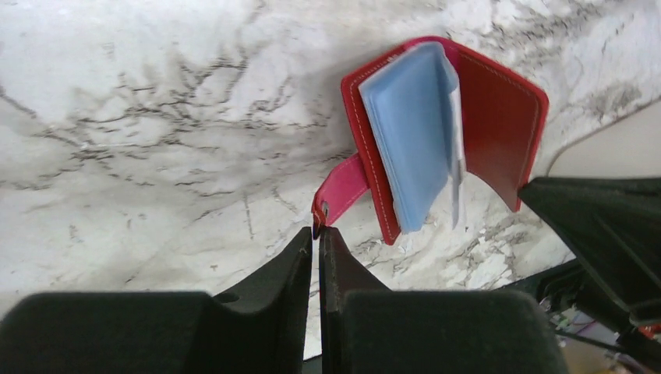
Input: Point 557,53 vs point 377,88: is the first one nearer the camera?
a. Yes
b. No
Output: b
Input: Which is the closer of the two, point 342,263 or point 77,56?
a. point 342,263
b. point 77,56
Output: a
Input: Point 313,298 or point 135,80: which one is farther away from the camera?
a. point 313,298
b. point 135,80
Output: a
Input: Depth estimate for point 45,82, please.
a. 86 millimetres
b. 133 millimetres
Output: b
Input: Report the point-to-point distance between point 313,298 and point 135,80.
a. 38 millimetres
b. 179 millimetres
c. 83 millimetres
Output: b
